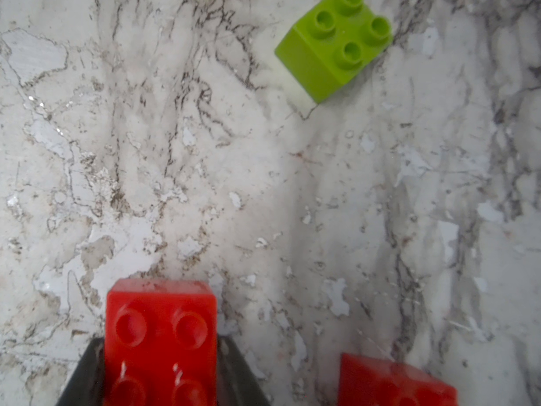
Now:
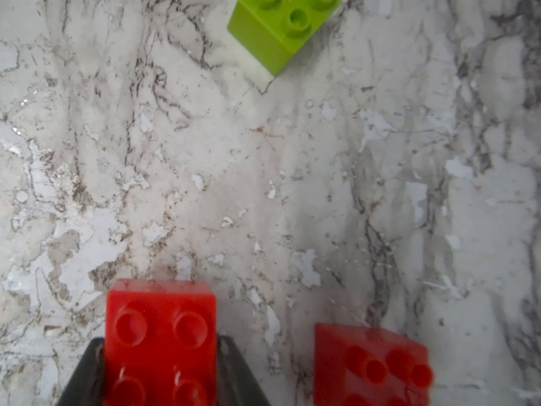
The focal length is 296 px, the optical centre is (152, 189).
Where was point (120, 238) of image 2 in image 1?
[154, 249]
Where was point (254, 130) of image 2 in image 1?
[294, 155]
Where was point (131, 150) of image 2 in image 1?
[172, 162]
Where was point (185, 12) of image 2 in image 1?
[234, 31]
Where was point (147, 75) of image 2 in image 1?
[192, 89]
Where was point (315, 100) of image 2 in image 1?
[355, 131]
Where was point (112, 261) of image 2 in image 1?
[145, 271]
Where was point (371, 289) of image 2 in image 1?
[398, 323]
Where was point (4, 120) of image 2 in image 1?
[48, 119]
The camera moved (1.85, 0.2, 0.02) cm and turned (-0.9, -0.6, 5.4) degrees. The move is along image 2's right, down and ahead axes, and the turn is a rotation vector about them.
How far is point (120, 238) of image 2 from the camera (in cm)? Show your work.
Match in image 1: (154, 249)
Lens distortion: small
Without the rotation = (154, 249) rotated by (0.9, 0.6, -5.4) degrees = (162, 244)
Disparity in x = 162 - 120 = 42 px
Pixels from centre = 162 - 152 = 10 px
Depth = (focal length · move right - pixels from centre · move ahead) / disparity = (296 · 1.85 - 10 · 0.02) / 42 = (547.6 - 0.2) / 42 = 547.4 / 42 = 13.0 cm
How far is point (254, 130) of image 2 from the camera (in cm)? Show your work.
Match in image 1: (294, 155)
Lens distortion: small
Without the rotation = (294, 155) rotated by (0.9, 0.6, -5.4) degrees = (294, 137)
Disparity in x = 294 - 254 = 40 px
Pixels from centre = 294 - 152 = 142 px
Depth = (focal length · move right - pixels from centre · move ahead) / disparity = (296 · 1.85 - 142 · 0.02) / 40 = (547.6 - 2.84) / 40 = 544.76 / 40 = 13.6 cm
